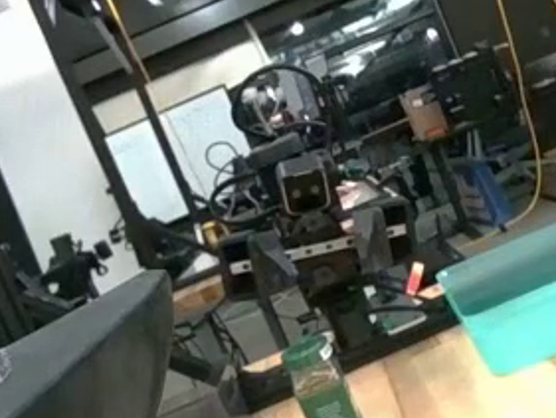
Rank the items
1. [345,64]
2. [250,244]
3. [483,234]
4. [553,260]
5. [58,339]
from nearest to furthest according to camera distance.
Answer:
[58,339]
[250,244]
[553,260]
[483,234]
[345,64]

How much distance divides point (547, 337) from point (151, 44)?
4591 millimetres

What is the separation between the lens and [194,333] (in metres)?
2.003

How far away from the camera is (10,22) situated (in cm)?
388.6

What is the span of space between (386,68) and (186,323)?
3169mm

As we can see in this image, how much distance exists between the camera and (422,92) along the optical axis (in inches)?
164.23

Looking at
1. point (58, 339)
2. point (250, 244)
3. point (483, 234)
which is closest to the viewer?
point (58, 339)

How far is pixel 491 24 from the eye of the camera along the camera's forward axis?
14.934 ft

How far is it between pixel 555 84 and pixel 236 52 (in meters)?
2.332

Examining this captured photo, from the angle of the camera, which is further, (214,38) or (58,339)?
(214,38)

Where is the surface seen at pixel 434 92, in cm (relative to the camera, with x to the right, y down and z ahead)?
(104.2, -77.5, 416.9)

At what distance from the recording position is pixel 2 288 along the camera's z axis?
0.698 metres

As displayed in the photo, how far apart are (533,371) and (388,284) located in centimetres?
27.2

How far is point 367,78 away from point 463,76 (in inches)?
32.56

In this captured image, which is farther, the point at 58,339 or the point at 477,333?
the point at 477,333

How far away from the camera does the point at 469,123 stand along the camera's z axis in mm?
4119

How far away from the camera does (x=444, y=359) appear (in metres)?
0.685

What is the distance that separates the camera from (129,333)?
0.291ft

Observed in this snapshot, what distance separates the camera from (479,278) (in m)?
0.759

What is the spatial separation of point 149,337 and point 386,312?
2.439 ft

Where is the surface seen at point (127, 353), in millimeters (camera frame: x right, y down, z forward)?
(-20, 19, 88)

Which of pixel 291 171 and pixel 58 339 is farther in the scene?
pixel 291 171

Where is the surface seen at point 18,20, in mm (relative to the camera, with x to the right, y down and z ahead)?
(-1525, -1115, 3888)
